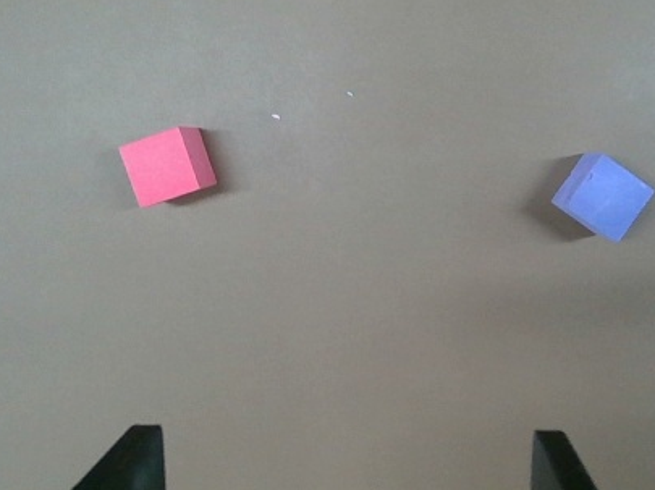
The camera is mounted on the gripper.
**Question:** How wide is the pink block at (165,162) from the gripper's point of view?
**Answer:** 2.9 inches

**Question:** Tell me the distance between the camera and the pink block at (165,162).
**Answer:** 22.7 inches

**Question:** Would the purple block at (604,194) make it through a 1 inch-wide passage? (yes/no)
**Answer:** no

